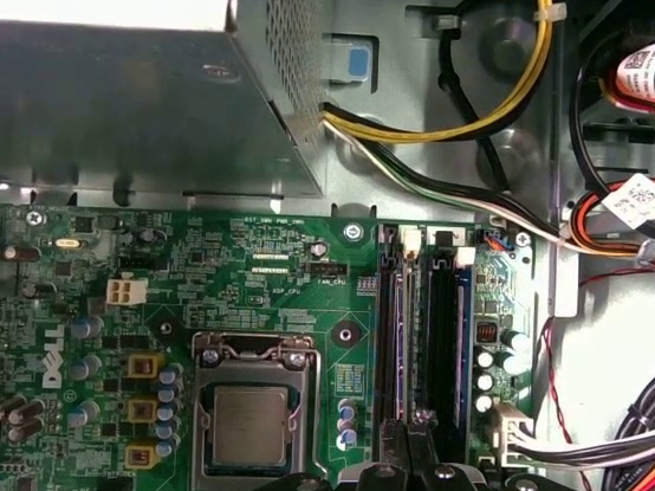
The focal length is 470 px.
gripper opening for the processor socket (inches): 1.2
farther from viewpoint the green motherboard vs the metal power supply: green motherboard
